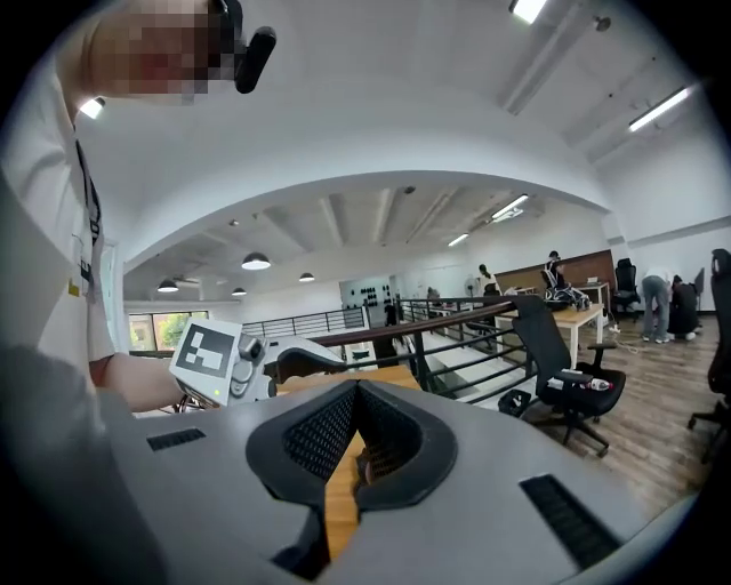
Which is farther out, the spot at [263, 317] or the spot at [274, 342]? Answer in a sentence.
As for the spot at [263, 317] and the spot at [274, 342], the farther away is the spot at [263, 317].
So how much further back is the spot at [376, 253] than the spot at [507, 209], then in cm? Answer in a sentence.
The depth of the spot at [376, 253] exceeds that of the spot at [507, 209] by 364 centimetres.
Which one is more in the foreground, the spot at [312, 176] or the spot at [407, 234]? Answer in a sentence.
The nearer to the camera, of the spot at [312, 176] and the spot at [407, 234], is the spot at [312, 176].
